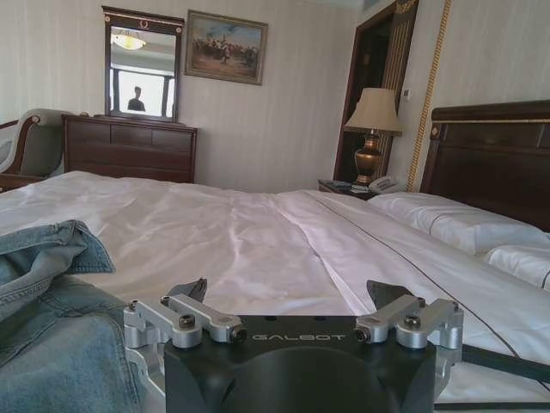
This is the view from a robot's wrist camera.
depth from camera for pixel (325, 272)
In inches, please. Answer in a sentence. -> From the viewpoint of this photo, pixel (325, 272) is 32.4 in away.
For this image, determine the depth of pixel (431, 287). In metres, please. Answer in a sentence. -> Relative to the camera, pixel (431, 287) sits at a depth of 0.678 m.
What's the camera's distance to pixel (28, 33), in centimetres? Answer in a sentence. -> Pixel (28, 33) appears at a camera distance of 320.6 cm.
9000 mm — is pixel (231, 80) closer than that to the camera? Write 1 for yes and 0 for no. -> 1
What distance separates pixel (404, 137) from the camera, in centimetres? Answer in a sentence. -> Pixel (404, 137) sits 259.3 cm from the camera.
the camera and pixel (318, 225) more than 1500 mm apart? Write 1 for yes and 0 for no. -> 0
